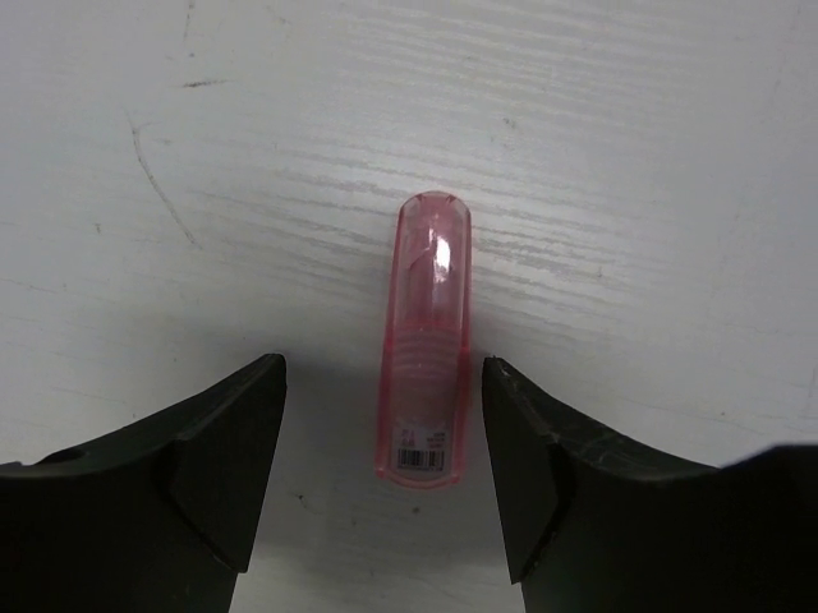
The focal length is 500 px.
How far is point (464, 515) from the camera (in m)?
0.159
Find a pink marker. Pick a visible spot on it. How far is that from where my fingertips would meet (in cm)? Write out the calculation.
Where the fingertips would meet: at (381, 367), depth ≈ 14.9 cm
Pink marker: at (426, 345), depth ≈ 14.3 cm
Ahead = object depth - fingertip depth = 14.3 - 14.9 = -0.6 cm
Right of the fingertips ≈ 1.3 cm
Down from the fingertips ≈ -0.7 cm
Total distance = √(ahead² + right² + down²) = √((-0.6)² + 1.3² + (-0.7)²) = 1.6 cm
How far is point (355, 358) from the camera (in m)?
0.155
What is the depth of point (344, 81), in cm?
14.6
